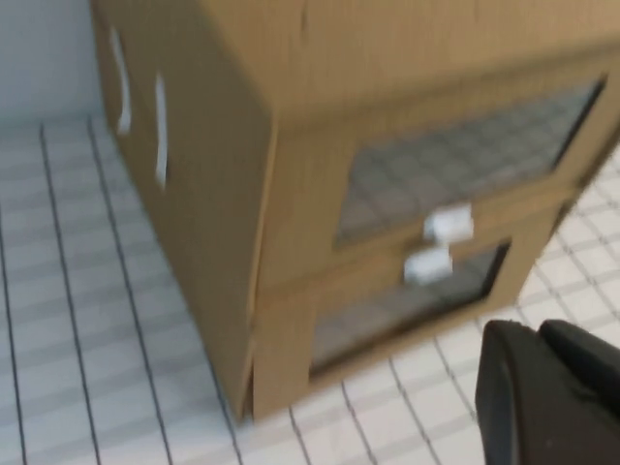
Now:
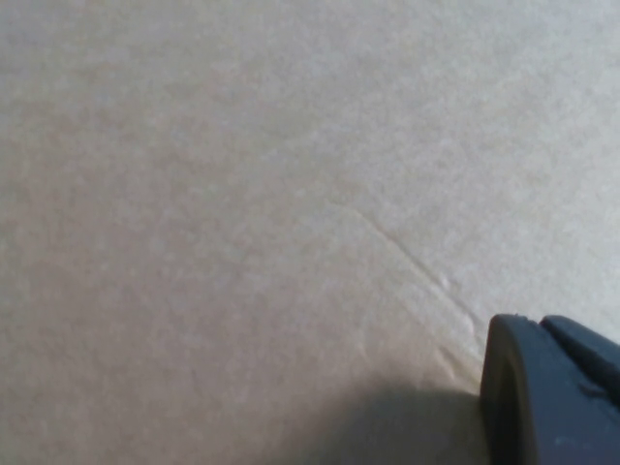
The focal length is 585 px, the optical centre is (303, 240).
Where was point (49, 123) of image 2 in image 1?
out of view
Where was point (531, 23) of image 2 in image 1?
out of view
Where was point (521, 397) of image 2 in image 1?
on the gripper
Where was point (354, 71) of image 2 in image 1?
out of view
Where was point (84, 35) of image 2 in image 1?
out of view
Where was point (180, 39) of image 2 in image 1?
out of view
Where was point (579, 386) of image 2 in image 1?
on the gripper
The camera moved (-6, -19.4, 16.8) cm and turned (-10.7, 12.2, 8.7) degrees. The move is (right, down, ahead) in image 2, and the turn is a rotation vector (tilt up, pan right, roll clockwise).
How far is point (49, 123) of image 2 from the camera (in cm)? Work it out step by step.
Same point in image 1: out of view, so can't triangulate
Estimated depth ≈ 18.8 cm
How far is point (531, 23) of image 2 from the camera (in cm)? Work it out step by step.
Same point in image 1: out of view, so can't triangulate
Estimated depth ≈ 27.3 cm
